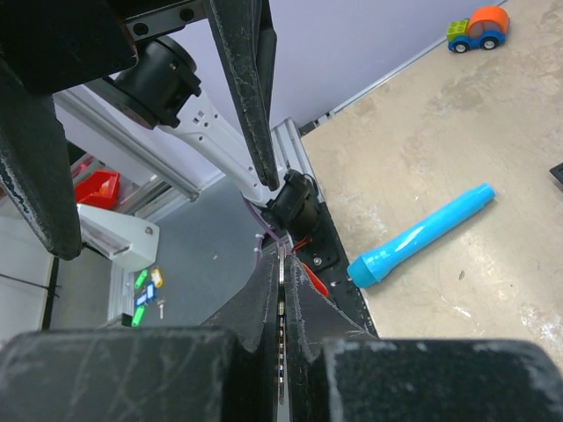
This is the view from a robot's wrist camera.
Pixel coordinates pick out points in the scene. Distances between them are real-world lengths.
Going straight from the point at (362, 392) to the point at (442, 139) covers 68.1 cm.
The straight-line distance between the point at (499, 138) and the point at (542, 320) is 28.2 cm.
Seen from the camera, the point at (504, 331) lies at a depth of 46.0 cm.
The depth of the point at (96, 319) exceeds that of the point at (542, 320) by 184.2 cm.
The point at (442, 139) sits 64.3 cm from the camera.
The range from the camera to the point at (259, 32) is 15.4 cm.
